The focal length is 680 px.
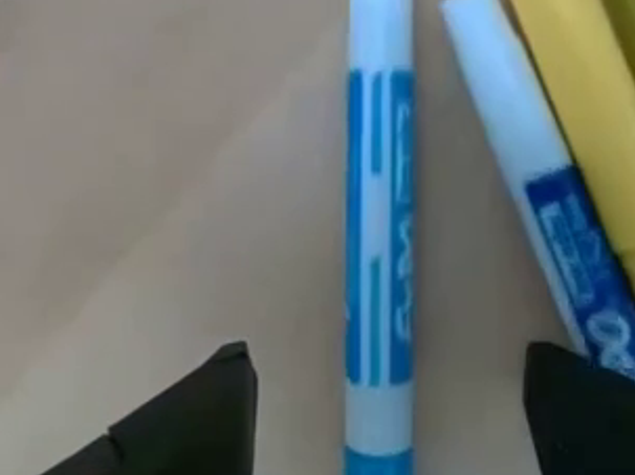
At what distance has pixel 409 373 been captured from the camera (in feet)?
0.38

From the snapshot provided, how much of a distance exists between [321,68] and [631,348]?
0.216ft

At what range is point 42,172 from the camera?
0.418ft

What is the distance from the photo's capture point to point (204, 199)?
122mm

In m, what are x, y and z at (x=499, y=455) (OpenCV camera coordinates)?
(0.032, 0.038, 0.117)

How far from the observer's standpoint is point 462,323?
0.12 meters

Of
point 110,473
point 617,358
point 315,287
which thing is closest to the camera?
point 110,473

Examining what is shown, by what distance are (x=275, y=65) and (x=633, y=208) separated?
62mm

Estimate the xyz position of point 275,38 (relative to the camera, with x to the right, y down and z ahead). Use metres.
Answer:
(-0.007, -0.034, 0.116)

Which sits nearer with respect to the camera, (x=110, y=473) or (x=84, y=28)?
(x=110, y=473)

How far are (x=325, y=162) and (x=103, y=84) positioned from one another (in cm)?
4.3

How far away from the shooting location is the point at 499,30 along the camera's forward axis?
103mm

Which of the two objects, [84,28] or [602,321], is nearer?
[602,321]

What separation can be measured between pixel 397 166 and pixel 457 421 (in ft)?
0.15

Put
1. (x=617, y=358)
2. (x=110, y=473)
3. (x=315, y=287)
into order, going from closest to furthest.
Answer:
(x=110, y=473), (x=617, y=358), (x=315, y=287)

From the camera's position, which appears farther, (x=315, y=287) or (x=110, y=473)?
(x=315, y=287)

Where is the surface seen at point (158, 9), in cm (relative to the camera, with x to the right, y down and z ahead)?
(-2.8, -4.0, 11.9)

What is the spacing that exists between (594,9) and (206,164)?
0.07 m

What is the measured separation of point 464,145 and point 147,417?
0.216 feet

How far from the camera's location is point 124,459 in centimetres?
6.8

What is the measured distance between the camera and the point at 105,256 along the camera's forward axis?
0.13m

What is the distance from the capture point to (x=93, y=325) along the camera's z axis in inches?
5.10

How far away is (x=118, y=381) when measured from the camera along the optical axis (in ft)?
0.43
